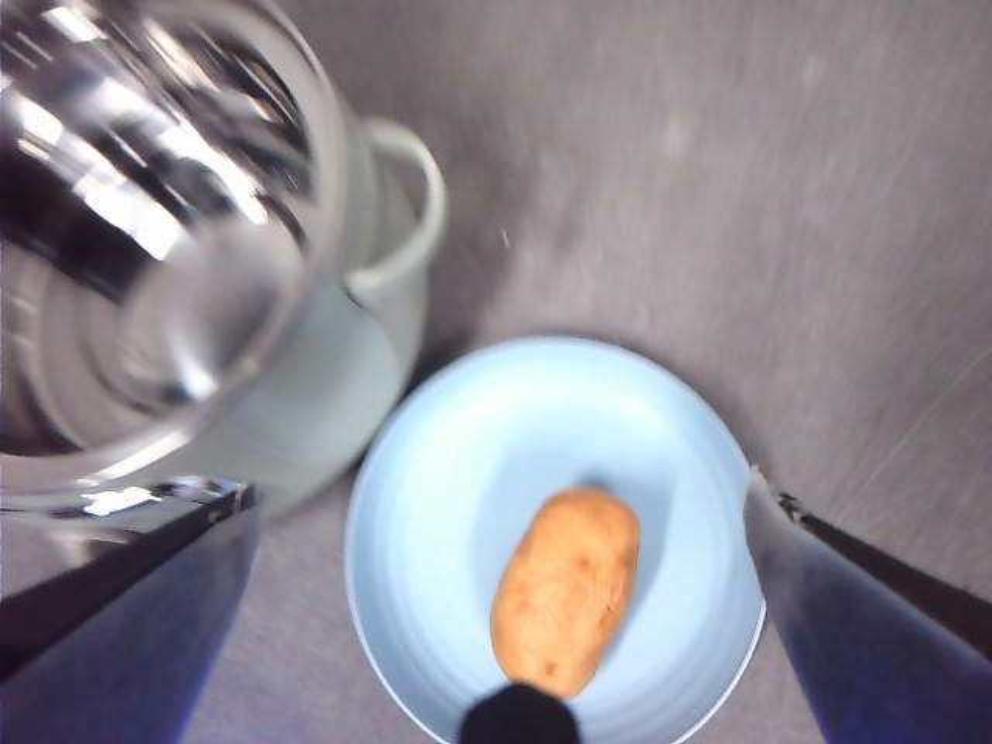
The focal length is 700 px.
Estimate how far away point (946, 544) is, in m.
0.330
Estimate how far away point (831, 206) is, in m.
0.389
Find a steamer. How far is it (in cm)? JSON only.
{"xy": [349, 389], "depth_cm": 31.6}
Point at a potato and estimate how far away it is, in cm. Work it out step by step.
Location: (566, 589)
Edges: (521, 681), (613, 495)
Size in the image = sqrt((613 - 521)^2 + (681 - 495)^2) = 208 px
Actual size: about 8.8 cm
Depth = focal length * actual size / size in the image = 700 * 8.8 / 208 = 29.6 cm
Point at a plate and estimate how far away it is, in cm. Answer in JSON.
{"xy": [467, 467], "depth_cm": 37.0}
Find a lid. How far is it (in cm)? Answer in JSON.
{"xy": [141, 250], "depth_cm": 39.8}
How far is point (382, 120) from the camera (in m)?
0.454
